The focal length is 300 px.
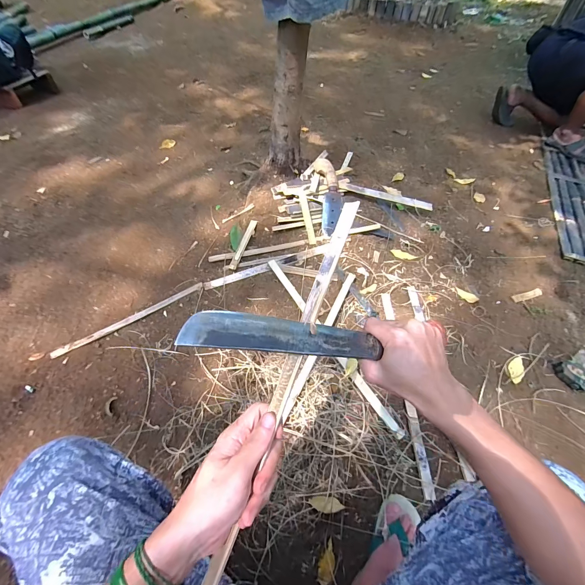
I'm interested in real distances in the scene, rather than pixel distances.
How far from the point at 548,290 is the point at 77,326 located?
5.495 feet

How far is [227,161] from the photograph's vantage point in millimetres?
1496

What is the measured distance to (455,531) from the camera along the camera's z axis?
1.313ft

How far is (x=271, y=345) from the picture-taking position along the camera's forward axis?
30.1 cm

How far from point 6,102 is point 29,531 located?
257.8 centimetres

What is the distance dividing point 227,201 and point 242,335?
1103 mm

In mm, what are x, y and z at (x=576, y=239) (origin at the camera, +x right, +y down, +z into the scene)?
(1241, -232, 1324)

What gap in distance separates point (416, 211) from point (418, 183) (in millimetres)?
284

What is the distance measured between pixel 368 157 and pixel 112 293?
53.60 inches

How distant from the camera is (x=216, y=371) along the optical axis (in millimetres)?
871

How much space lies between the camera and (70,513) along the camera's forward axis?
353 millimetres

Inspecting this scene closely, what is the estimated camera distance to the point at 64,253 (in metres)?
1.155

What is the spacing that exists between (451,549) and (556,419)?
2.292ft

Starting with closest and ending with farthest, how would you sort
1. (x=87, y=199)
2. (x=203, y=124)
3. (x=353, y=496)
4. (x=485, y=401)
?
(x=353, y=496) → (x=485, y=401) → (x=87, y=199) → (x=203, y=124)

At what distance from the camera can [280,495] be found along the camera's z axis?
2.276 feet

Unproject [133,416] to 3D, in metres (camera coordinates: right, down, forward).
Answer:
(-0.422, 0.330, 0.803)

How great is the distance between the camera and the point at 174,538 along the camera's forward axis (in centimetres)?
25.4

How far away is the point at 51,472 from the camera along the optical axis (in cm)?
36.4

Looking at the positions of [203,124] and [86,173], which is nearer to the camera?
[86,173]

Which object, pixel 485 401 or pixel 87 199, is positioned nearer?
pixel 485 401

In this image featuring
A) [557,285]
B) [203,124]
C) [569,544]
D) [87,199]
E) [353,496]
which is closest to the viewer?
[569,544]

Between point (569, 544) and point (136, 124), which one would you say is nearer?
point (569, 544)

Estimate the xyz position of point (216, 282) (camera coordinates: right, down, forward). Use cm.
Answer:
(-26.3, -3.5, 104.2)
